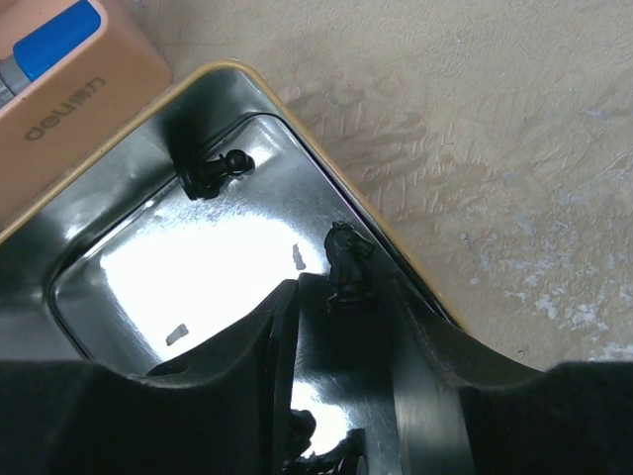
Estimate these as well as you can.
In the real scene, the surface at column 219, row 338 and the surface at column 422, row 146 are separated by 10.3 cm, point to point.
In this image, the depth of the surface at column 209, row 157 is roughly 15.8 cm.
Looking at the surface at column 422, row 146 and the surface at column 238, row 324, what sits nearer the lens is the surface at column 238, row 324.
